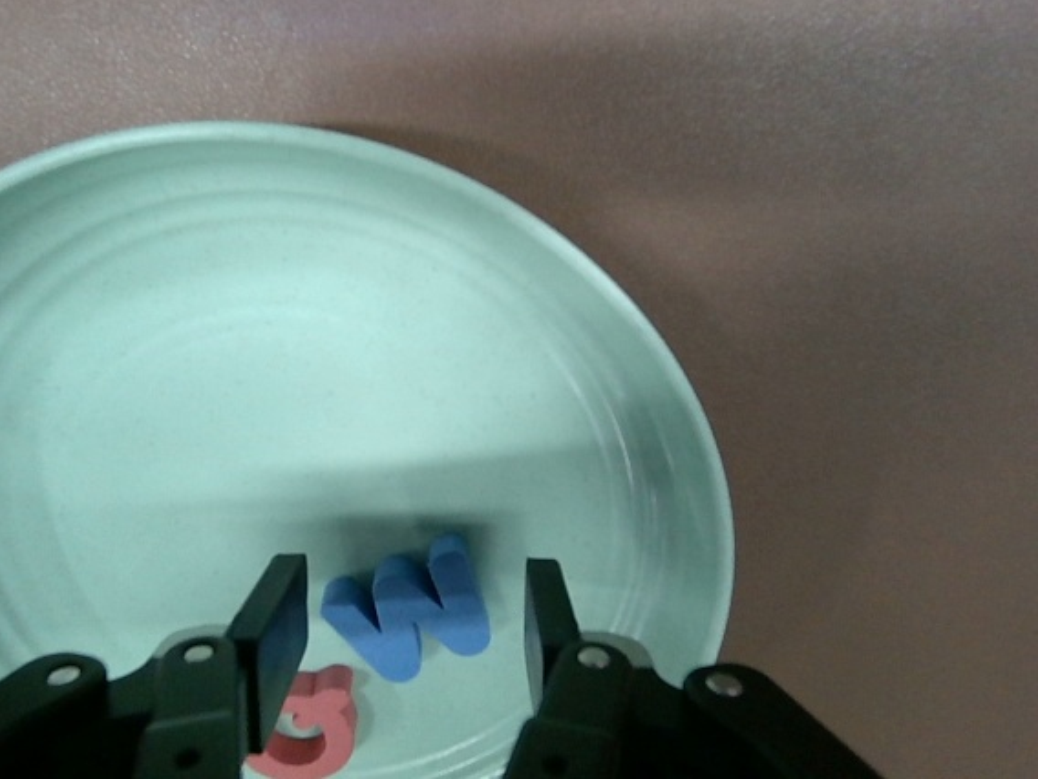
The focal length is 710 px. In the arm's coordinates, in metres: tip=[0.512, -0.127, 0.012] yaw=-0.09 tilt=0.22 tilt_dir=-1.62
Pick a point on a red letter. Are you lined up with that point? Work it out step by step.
Red letter: at (309, 719)
Spot straight below the gripper: (416, 593)
Gap right in the image: about -0.029 m
Gap up in the image: about -0.042 m
Image right, in the arm's axes = (cos(yaw), sin(yaw)) = (cos(-0.09), sin(-0.09)) = (0.996, -0.090)
Image up, in the arm's axes = (-sin(yaw), cos(yaw)) = (0.090, 0.996)
Move = gap right * image right + gap up * image up = -0.029 * (0.996, -0.090) + (-0.042) * (0.090, 0.996) = (-0.033, -0.039) m
Goal = tip + move = (0.512, -0.127) + (-0.033, -0.039) = (0.479, -0.166) m
Distance to move = sqrt((-0.033)^2 + (-0.039)^2) = 0.051 m
Lined up (within 0.02 m)? 0.051 >= 0.02, so no
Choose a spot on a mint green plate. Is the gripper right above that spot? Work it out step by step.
Mint green plate: at (236, 322)
Spot straight below the gripper: (416, 593)
Gap right in the image: about -0.038 m
Gap up in the image: about 0.067 m
Image right, in the arm's axes = (cos(yaw), sin(yaw)) = (cos(-0.09), sin(-0.09)) = (0.996, -0.090)
Image up, in the arm's axes = (-sin(yaw), cos(yaw)) = (0.090, 0.996)
Move = gap right * image right + gap up * image up = -0.038 * (0.996, -0.090) + 0.067 * (0.090, 0.996) = (-0.032, 0.070) m
Goal = tip + move = (0.512, -0.127) + (-0.032, 0.070) = (0.480, -0.057) m
Distance to move = sqrt((-0.032)^2 + 0.070^2) = 0.077 m
Lined up (within 0.02 m)? 0.077 >= 0.02, so no
